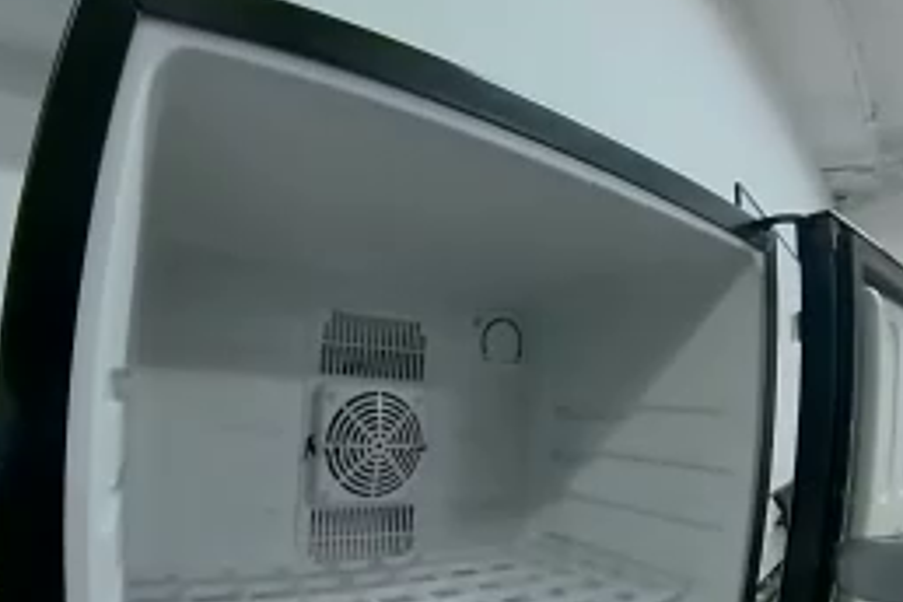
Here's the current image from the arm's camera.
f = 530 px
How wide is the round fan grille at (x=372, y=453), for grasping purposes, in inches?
About 3.2 inches, judging by the image.
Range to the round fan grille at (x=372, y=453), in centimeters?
Maybe 39.3 centimeters.
